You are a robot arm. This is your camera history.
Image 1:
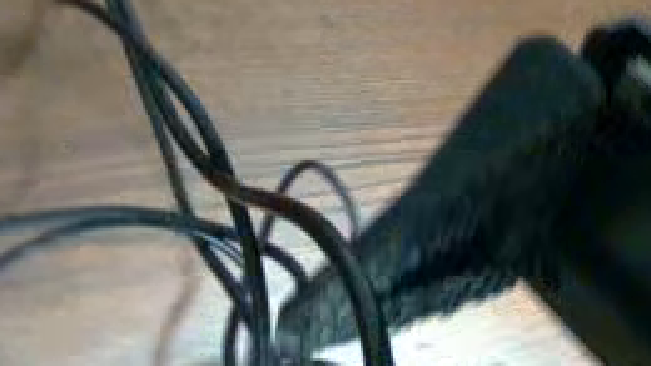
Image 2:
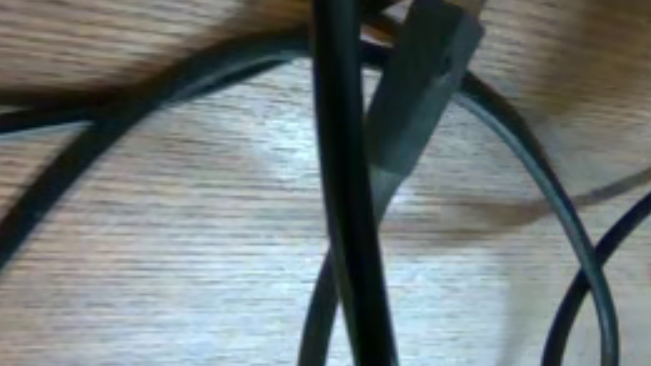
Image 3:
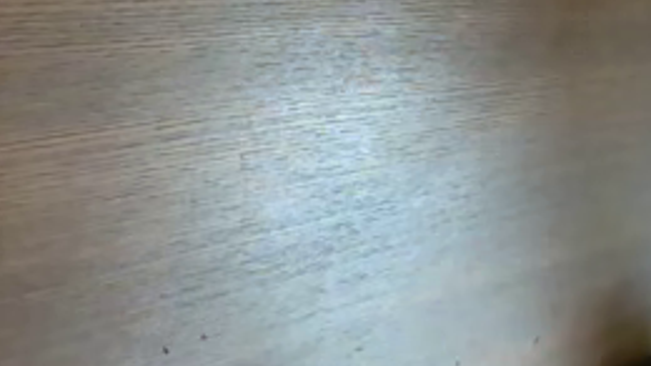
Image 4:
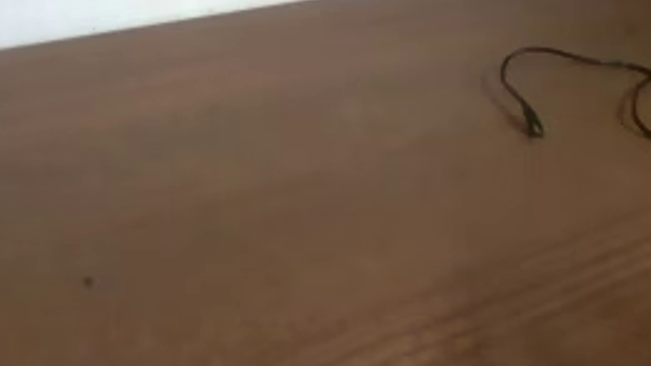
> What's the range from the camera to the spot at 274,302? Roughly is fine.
0.38 m
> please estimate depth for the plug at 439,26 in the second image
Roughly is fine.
0.11 m
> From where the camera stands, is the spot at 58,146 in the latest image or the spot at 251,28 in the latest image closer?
the spot at 58,146 in the latest image
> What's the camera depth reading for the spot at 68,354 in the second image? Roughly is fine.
0.16 m
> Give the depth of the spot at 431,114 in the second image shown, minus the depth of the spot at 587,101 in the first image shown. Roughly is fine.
-0.04 m
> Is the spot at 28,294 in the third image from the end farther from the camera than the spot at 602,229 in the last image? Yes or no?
no
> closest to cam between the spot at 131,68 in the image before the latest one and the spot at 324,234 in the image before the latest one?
the spot at 131,68 in the image before the latest one
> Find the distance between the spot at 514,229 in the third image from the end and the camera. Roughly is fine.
0.17 m
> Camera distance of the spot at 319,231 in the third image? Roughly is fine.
0.31 m
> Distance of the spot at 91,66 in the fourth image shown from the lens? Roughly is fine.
0.59 m
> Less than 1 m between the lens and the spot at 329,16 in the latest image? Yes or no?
yes
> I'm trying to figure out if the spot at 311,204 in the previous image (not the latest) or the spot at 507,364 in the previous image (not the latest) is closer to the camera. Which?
the spot at 311,204 in the previous image (not the latest)
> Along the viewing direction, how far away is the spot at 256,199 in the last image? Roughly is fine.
0.45 m
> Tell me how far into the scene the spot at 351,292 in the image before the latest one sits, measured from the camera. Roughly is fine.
0.34 m
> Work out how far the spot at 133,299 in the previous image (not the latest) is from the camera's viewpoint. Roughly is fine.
0.28 m
